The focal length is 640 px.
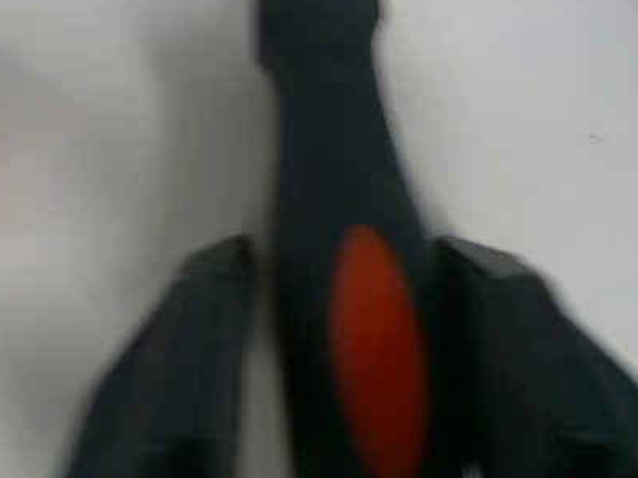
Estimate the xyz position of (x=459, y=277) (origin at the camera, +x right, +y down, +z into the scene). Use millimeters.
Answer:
(19, 5, 87)

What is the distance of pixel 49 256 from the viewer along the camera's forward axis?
0.098m

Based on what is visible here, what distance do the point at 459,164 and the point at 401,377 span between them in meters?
0.037

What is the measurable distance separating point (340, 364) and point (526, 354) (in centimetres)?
2.3

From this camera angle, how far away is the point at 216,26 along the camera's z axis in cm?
10.9

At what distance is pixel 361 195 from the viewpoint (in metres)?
0.090

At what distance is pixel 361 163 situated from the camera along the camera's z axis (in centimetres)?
9.3

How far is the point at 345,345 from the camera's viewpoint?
82 millimetres

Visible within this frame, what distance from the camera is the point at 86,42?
0.109 meters

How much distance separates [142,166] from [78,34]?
0.095 ft

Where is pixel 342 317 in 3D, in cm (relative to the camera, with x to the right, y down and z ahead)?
(0.3, 1.0, 8.3)

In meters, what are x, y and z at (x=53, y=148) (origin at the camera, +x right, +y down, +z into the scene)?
(-0.044, -0.015, 0.104)

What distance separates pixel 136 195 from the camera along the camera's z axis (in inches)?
3.97

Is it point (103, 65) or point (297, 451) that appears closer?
point (297, 451)

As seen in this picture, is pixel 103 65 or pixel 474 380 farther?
pixel 103 65

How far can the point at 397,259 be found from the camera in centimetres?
8.6

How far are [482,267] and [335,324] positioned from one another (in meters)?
0.020

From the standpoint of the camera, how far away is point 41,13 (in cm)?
11.0
